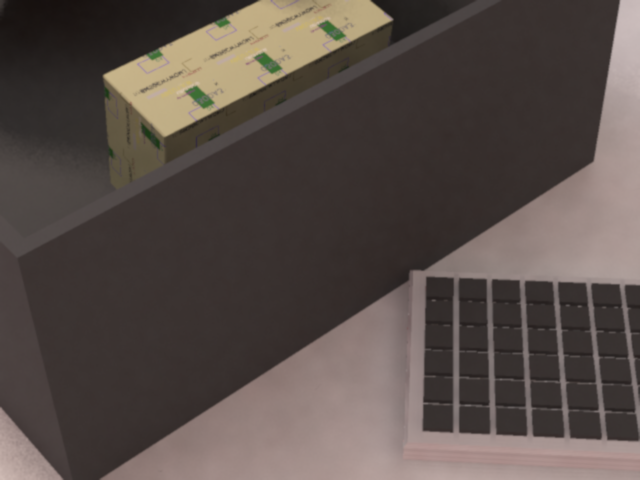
Compute the depth of the point at (75, 294) in camera coordinates. Use centimetres. Number only. Answer: 59.0
Could you estimate how far the point at (220, 302) is from the camera? Use centimetres. Number only. Answer: 66.5
How far apart are the point at (75, 294) and the point at (118, 137) in real space, point to point? Use centimetres. Number only. Answer: 21.3
Need depth of the point at (327, 296) from the camera. Use centimetres. Number only. Answer: 72.9
How far into the scene is the point at (387, 208), counting from the camera? Use centimetres. Number only. Answer: 72.2
How far is the point at (327, 296) away from the point at (387, 208)? Use centimetres. Number only. Answer: 6.0
What depth would a depth sensor at the camera report for the point at (373, 145)? Use centimetres. Number only. Answer: 68.2
What's the depth to the point at (118, 137)? Use centimetres. Number only. Answer: 78.4
